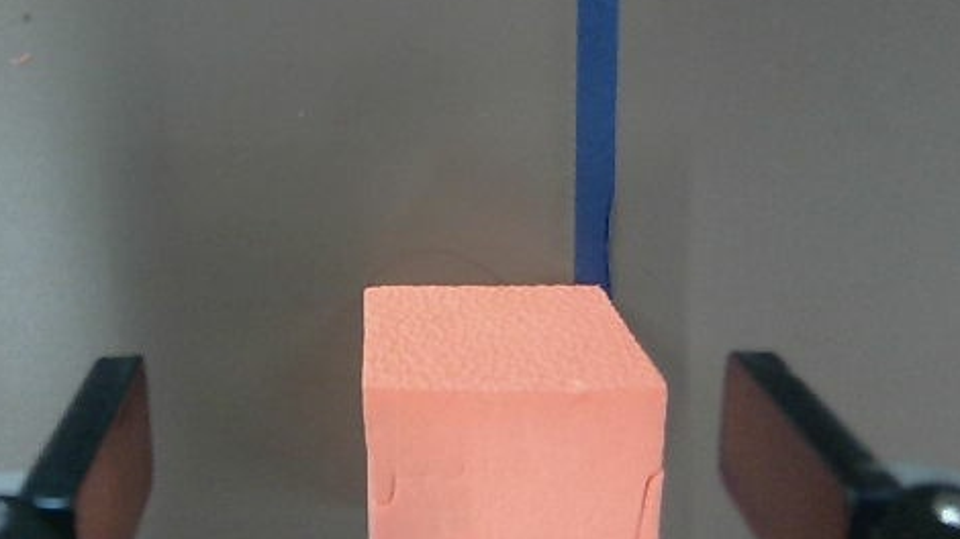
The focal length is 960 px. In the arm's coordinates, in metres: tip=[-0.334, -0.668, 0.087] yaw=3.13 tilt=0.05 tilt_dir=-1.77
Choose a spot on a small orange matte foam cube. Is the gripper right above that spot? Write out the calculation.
Small orange matte foam cube: at (513, 395)
Spot straight below the gripper: (413, 246)
Error right in the image ≈ 0.017 m
Error up in the image ≈ -0.015 m
Image right, in the arm's axes = (cos(yaw), sin(yaw)) = (cos(3.13), sin(3.13)) = (-1.000, 0.012)
Image up, in the arm's axes = (-sin(yaw), cos(yaw)) = (-0.012, -1.000)
Move = error right × image right + error up × image up = 0.017 × (-1.000, 0.012) + (-0.015) × (-0.012, -1.000) = (-0.017, 0.015) m
New position = tip + move = (-0.334, -0.668) + (-0.017, 0.015) = (-0.351, -0.653) m
Distance to move = √((-0.017)² + 0.015²) = 0.023 m
Lined up (within 0.02 m)? 0.023 ≥ 0.02, so no
